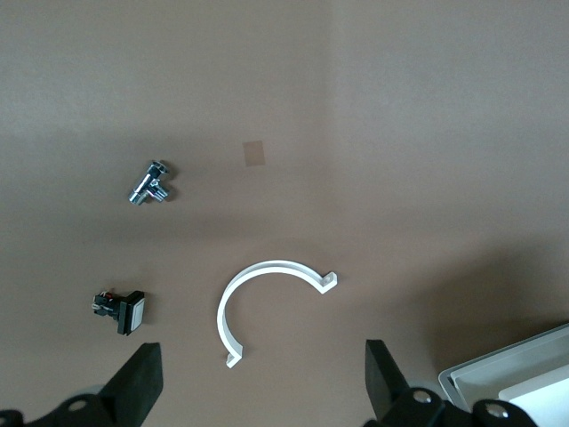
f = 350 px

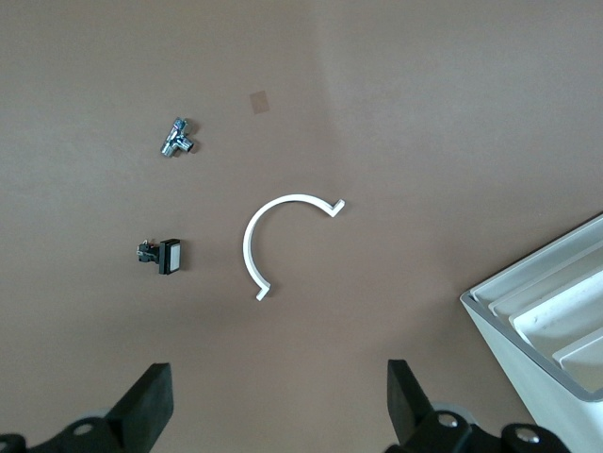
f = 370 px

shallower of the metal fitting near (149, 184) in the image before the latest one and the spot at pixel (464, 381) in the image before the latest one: The metal fitting near (149, 184) in the image before the latest one.
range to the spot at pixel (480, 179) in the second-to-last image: 44.1 cm.
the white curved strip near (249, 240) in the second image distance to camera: 55.6 cm.
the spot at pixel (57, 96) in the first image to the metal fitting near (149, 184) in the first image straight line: 14.4 cm.
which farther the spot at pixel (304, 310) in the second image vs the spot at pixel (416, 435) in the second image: The spot at pixel (304, 310) in the second image.
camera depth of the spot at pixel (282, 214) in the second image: 56.2 cm.
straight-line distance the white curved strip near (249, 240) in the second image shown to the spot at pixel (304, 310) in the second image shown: 14.5 cm.
